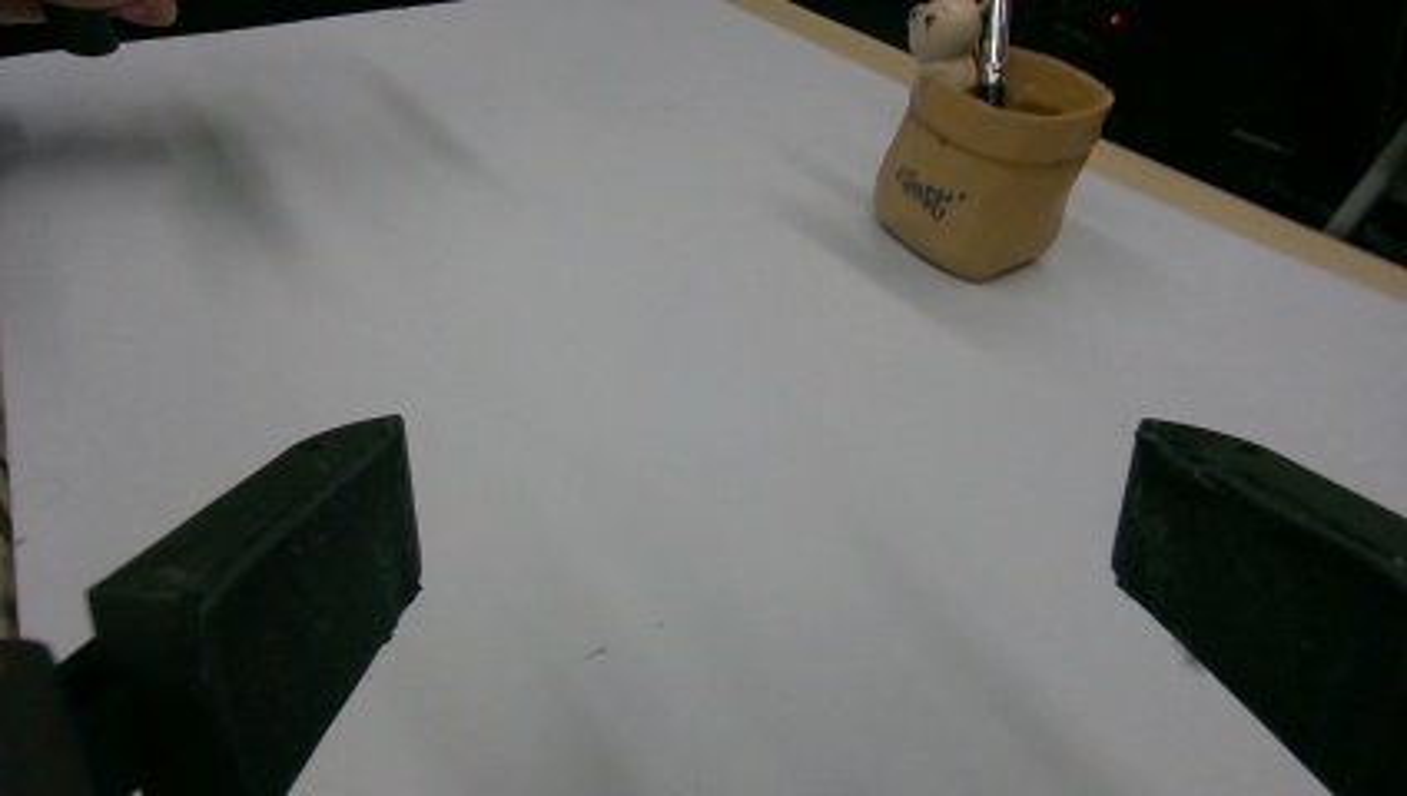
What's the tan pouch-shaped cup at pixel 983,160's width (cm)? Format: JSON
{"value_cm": 7.4}
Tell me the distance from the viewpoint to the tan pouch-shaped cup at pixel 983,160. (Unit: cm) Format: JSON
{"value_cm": 28.7}
